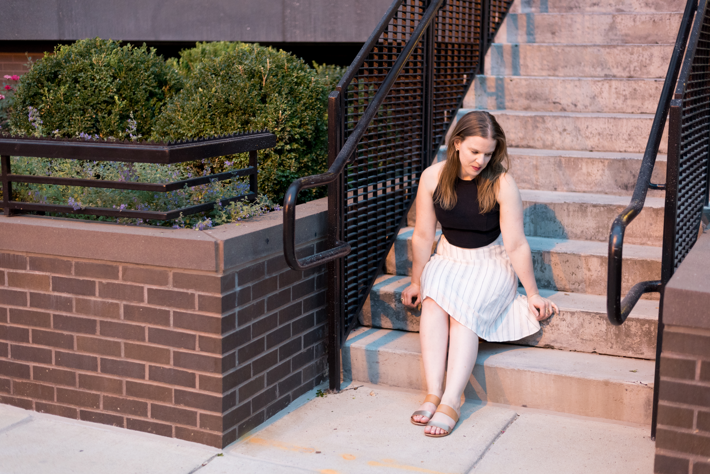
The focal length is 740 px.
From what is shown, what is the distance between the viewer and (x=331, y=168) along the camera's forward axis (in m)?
3.32

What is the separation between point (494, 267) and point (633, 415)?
88 centimetres

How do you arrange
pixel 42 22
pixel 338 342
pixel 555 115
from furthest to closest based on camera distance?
pixel 42 22 → pixel 555 115 → pixel 338 342

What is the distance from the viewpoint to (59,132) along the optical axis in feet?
17.1

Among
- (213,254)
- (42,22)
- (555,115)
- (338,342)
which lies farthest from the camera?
(42,22)

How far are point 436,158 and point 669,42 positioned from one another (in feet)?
6.24

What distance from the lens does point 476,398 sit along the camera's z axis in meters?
3.51

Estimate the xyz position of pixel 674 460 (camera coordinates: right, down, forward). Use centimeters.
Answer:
(110, 77, 255)

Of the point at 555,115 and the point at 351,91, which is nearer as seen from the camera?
the point at 351,91

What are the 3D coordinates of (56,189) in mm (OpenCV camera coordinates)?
(-1474, -232, 3668)

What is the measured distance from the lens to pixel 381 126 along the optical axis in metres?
4.12

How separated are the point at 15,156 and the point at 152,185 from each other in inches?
39.2

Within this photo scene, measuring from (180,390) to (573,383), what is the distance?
1700mm

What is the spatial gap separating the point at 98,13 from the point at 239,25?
1.58 metres

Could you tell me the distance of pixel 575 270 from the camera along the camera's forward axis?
3822 mm

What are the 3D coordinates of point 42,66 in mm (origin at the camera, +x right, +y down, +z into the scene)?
(-2234, -1218, 5309)

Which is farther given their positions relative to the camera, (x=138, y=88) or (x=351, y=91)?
(x=138, y=88)

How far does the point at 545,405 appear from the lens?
3355 millimetres

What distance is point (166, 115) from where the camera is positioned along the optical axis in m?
4.67

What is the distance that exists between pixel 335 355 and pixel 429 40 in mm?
1949

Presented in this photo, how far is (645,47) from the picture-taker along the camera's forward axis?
495 cm

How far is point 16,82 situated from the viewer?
6.62m

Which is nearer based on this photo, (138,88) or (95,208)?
(95,208)
